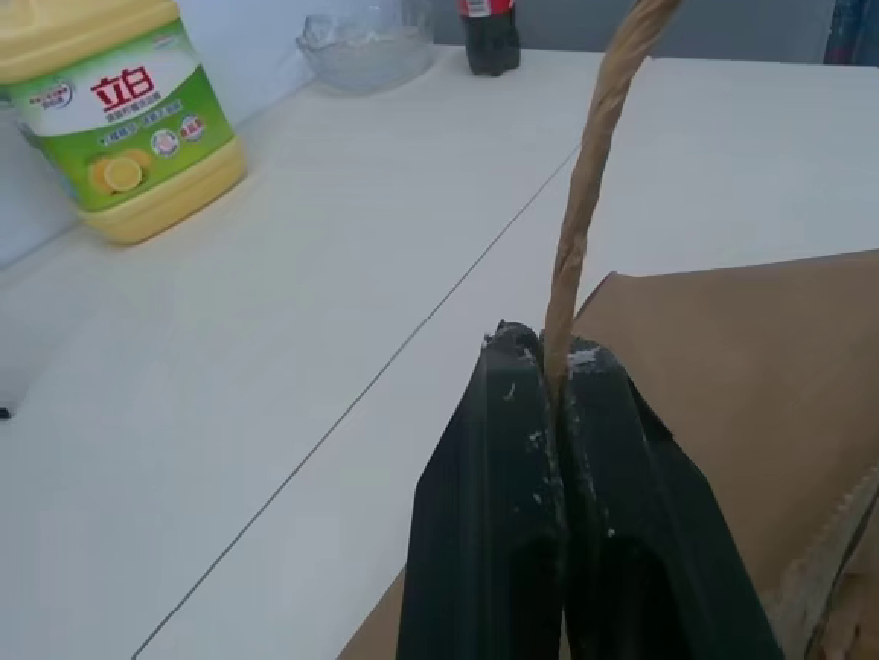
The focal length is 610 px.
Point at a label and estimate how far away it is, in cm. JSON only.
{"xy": [127, 118], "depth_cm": 45.8}
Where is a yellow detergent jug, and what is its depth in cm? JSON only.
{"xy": [102, 76], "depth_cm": 43.8}
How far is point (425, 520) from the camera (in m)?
0.062
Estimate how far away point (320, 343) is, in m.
0.375
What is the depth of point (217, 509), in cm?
29.6
